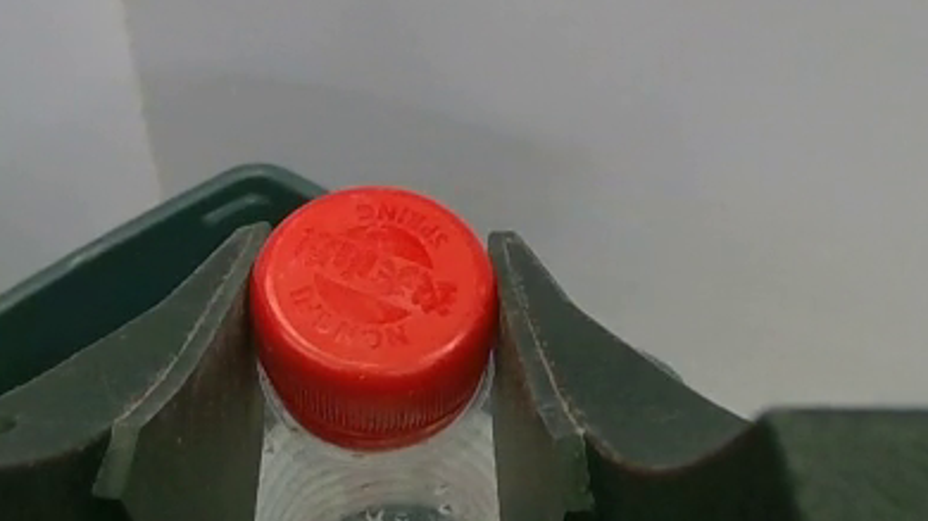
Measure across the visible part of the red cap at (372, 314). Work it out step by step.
Real span ≈ 3.5 cm
Endpoints: (372, 189), (372, 448)
Span in the image = 448 - 189 = 259 px
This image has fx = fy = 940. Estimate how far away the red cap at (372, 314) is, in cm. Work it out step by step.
Depth = focal length · real span / span in the image = 940 · 3.5 / 259 = 12.7 cm
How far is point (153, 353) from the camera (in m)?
0.09
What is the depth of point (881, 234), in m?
0.51
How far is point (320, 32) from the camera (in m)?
0.58
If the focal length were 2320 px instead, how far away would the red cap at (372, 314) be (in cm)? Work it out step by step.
Depth = focal length · real span / span in the image = 2320 · 3.5 / 259 = 31.4 cm
